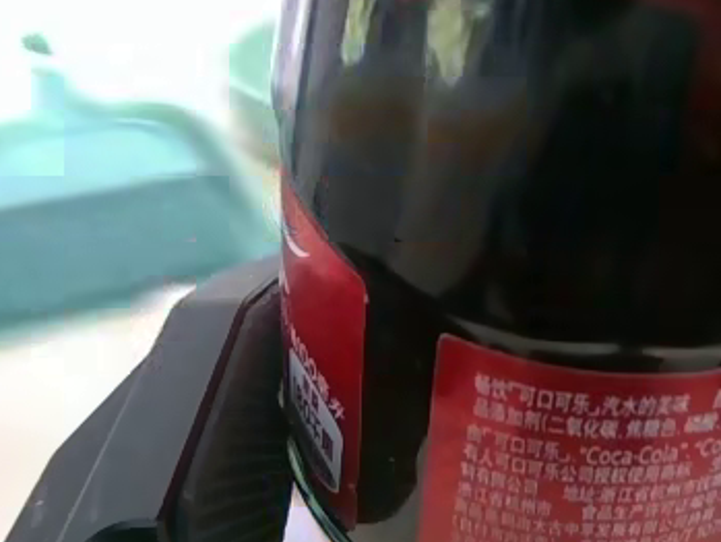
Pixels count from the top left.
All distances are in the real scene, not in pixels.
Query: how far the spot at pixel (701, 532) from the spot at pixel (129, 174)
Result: 16.4 in
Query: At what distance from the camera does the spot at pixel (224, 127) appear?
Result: 19.6 in
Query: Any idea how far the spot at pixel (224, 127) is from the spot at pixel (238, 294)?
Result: 17.0 in
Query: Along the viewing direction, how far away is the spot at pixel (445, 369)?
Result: 2.3 in
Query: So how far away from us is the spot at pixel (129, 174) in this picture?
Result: 17.5 in
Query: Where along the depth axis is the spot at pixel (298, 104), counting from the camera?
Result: 2.4 in
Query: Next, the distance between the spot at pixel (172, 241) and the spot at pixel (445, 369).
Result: 14.5 in
